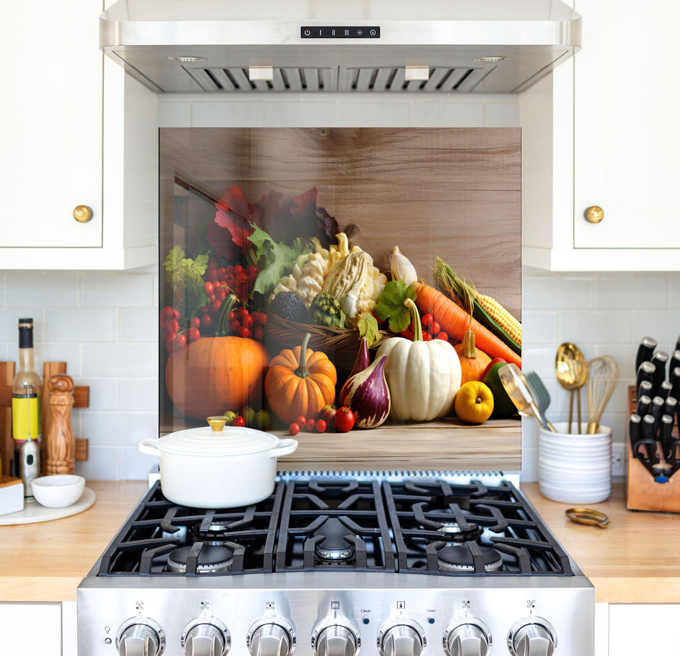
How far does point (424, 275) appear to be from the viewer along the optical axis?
77.0 inches

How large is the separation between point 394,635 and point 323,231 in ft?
3.41

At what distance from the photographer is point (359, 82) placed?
1.81 m

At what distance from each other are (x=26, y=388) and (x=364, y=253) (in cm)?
93

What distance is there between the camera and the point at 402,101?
6.33 ft

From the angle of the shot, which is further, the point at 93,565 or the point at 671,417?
the point at 671,417

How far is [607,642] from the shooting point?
1372 mm

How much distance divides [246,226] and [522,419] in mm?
910

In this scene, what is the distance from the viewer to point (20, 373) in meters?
1.85

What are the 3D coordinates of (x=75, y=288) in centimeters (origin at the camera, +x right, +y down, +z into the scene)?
(-71, -11, 198)

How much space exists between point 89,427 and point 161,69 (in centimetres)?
97

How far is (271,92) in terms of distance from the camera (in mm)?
1926

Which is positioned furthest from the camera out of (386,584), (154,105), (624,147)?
(154,105)

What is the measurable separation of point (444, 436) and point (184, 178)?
3.21 feet

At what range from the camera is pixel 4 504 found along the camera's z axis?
1.68 metres

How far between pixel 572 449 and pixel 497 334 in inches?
14.3

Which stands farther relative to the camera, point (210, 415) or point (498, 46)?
point (210, 415)

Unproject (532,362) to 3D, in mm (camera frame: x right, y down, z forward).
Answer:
(525, 93, 2004)

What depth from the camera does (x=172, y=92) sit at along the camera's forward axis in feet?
6.33

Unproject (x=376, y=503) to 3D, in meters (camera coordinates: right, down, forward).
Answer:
(0.09, 0.41, 1.70)

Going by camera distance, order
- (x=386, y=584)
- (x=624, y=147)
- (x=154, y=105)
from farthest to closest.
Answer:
(x=154, y=105), (x=624, y=147), (x=386, y=584)

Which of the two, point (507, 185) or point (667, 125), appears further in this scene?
point (507, 185)

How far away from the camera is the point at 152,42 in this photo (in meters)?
1.40
